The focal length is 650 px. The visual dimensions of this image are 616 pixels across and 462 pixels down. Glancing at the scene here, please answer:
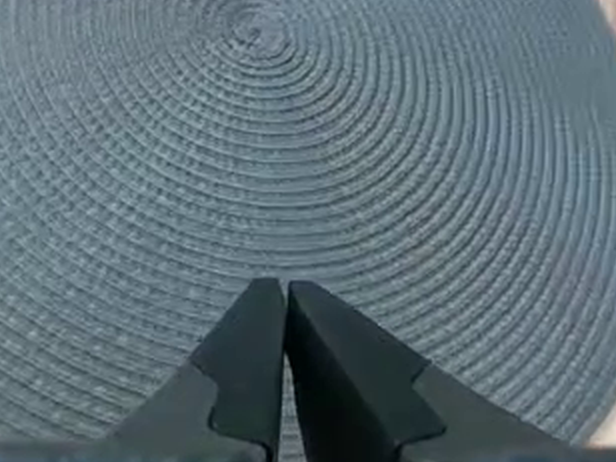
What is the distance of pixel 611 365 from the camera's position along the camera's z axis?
260 millimetres

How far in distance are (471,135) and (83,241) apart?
0.17 meters

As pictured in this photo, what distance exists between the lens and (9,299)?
186 mm

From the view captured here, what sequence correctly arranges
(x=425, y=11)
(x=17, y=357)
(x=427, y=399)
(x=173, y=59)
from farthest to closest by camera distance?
(x=425, y=11)
(x=173, y=59)
(x=17, y=357)
(x=427, y=399)

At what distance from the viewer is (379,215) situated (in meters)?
0.25

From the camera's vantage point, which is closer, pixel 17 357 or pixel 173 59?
pixel 17 357

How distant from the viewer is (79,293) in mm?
195

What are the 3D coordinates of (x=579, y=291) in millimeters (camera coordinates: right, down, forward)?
(104, 23, 268)

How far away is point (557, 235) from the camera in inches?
10.82

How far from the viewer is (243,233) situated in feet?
0.73

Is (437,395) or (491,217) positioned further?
(491,217)

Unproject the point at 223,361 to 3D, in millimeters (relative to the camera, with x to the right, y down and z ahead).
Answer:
(-10, 15, 75)

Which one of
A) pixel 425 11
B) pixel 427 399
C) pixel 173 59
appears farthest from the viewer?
pixel 425 11

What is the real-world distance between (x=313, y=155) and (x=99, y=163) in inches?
3.14

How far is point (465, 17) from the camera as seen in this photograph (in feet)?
1.00

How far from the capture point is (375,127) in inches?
10.28

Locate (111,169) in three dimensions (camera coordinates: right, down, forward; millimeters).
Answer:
(-67, -21, 213)

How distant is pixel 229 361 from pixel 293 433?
0.433ft

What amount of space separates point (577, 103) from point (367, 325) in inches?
10.16

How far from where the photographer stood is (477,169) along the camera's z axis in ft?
0.89

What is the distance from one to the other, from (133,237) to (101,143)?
0.04 meters

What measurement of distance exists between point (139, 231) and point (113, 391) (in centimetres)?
5.2

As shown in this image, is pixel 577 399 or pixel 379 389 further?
pixel 577 399
